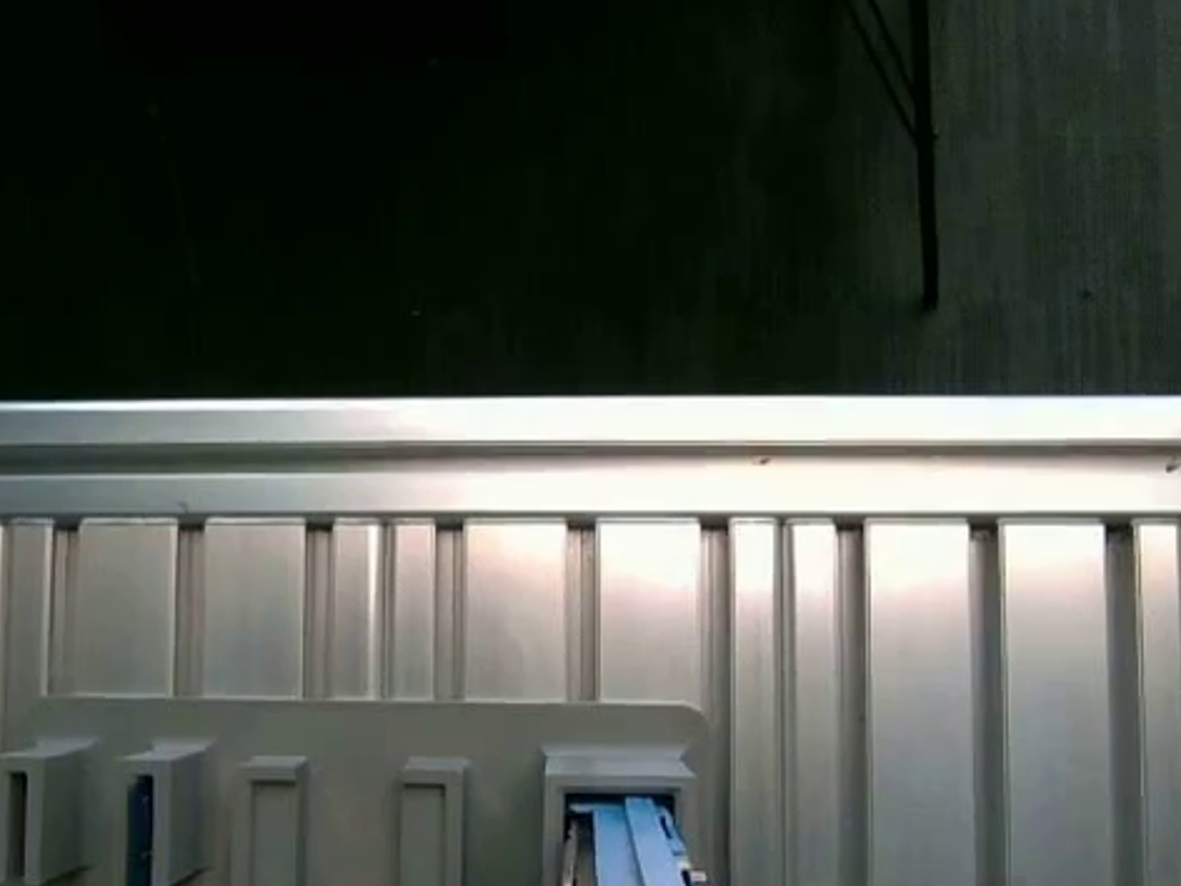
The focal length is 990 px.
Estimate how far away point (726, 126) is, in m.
1.07
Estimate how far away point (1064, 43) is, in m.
1.07
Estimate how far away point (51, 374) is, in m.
1.09
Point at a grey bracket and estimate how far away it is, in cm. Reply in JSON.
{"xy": [431, 782], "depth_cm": 27.6}
